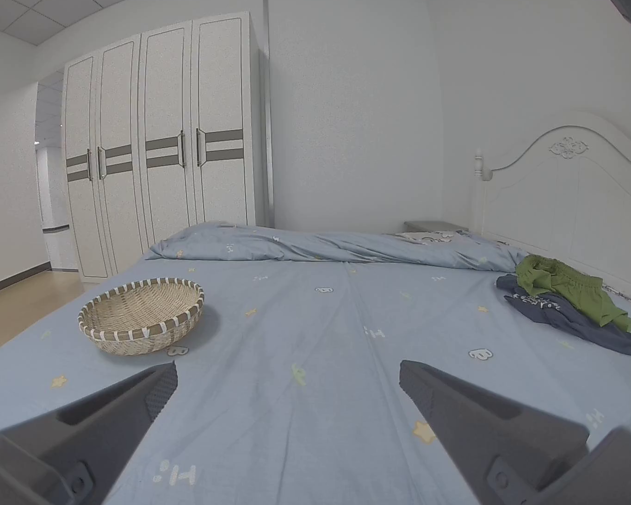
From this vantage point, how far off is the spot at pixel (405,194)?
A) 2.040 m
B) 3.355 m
A
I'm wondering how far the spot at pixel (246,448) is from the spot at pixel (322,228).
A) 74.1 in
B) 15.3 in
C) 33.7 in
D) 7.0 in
A
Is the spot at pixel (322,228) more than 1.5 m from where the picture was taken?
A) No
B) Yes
B
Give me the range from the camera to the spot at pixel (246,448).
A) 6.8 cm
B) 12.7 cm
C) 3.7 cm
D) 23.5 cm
D
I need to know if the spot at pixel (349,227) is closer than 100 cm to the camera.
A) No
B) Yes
A
